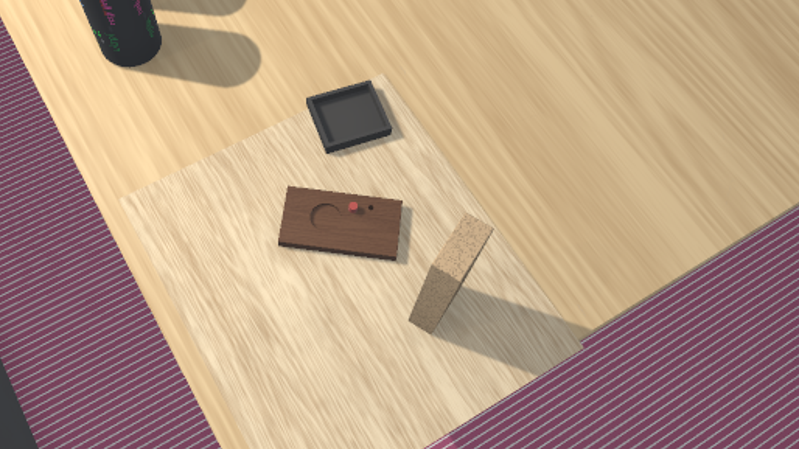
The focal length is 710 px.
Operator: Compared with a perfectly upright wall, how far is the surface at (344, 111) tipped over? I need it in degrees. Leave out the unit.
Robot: 90
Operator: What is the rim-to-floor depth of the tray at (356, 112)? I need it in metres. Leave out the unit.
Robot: 0.01
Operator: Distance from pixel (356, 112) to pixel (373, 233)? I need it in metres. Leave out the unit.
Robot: 0.14
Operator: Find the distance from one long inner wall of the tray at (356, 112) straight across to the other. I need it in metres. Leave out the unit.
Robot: 0.05
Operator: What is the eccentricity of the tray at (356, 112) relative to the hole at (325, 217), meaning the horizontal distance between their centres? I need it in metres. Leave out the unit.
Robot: 0.12
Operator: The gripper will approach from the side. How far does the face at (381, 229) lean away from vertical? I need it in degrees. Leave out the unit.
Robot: 90
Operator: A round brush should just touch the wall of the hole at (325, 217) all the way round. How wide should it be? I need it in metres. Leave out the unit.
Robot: 0.03
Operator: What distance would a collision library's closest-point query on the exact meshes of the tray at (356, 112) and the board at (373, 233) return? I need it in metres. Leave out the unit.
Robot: 0.05
